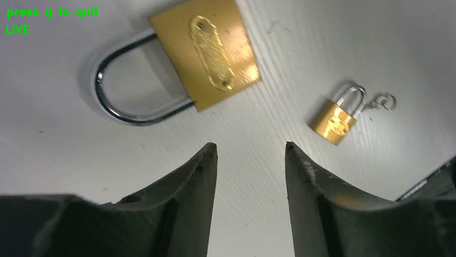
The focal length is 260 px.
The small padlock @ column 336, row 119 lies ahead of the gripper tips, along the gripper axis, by 6 centimeters.
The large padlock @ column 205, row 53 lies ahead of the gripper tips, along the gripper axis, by 5 centimeters.
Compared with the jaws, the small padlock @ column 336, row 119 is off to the right.
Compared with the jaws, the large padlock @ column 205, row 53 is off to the left.
